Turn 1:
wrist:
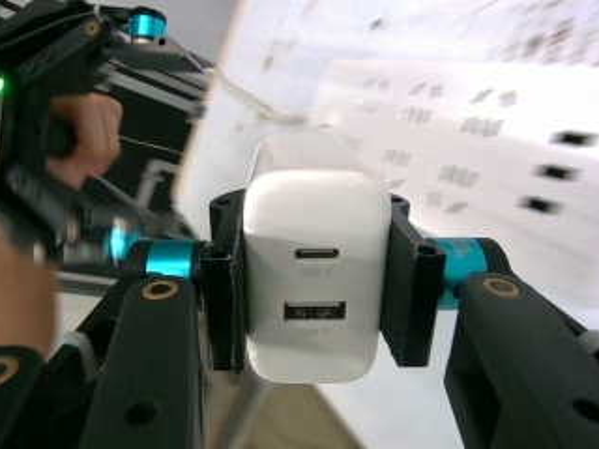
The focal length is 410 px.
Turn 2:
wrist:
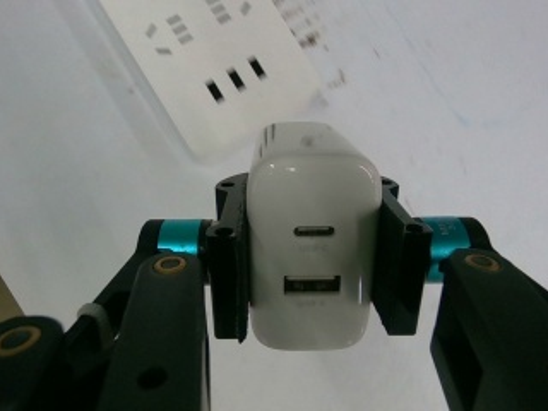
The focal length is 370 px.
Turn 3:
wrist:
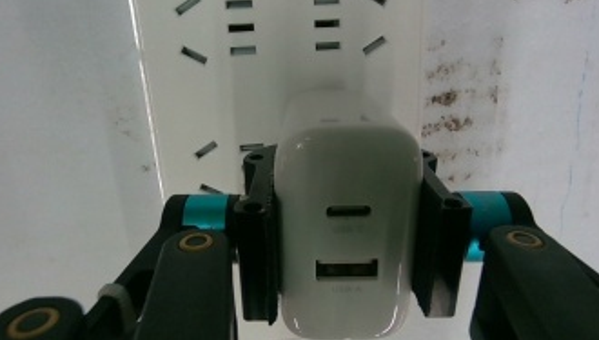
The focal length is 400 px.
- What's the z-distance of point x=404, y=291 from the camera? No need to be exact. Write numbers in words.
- ninety-one millimetres
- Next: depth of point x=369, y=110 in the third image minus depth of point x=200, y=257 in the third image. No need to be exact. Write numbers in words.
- twenty-two millimetres
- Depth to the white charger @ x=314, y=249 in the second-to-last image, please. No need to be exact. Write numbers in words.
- ninety-four millimetres
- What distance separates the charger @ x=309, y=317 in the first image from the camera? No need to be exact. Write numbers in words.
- ninety-six millimetres
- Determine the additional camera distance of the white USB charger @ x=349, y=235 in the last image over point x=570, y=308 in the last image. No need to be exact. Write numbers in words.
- twenty-nine millimetres
